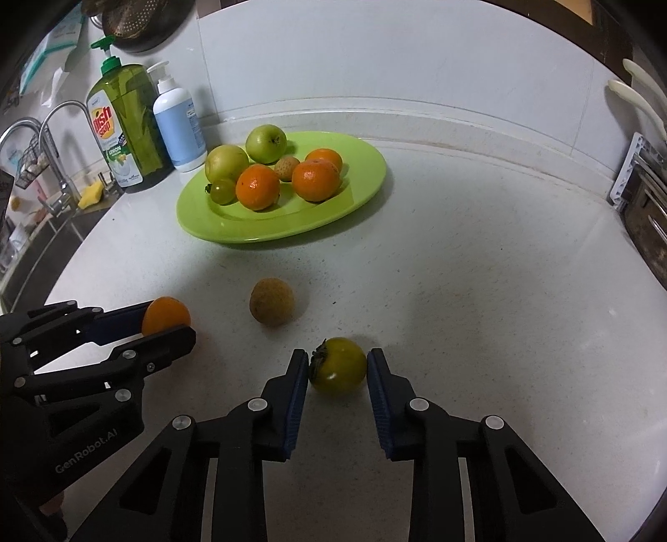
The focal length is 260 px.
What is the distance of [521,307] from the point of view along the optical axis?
151 mm

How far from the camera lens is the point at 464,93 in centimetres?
24.5

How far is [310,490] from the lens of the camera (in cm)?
9.8

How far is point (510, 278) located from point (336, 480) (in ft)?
0.59

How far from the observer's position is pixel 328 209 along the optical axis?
196mm

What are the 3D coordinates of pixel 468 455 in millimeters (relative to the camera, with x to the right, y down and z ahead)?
(42, 54, 61)

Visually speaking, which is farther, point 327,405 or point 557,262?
point 557,262

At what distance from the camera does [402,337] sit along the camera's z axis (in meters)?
0.15

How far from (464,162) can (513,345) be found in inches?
10.01

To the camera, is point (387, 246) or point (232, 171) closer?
point (387, 246)

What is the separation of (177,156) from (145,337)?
1.056ft

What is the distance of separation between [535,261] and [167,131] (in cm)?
46.5

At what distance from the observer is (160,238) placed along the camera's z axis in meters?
0.22

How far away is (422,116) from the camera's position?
28.1 centimetres

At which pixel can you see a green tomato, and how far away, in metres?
(339, 366), 0.111 metres

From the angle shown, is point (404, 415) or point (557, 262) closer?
point (404, 415)

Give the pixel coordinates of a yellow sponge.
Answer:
[92,195]

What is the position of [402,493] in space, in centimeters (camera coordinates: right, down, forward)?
(3.2, 10.2, 9.4)

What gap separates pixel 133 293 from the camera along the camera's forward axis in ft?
0.59
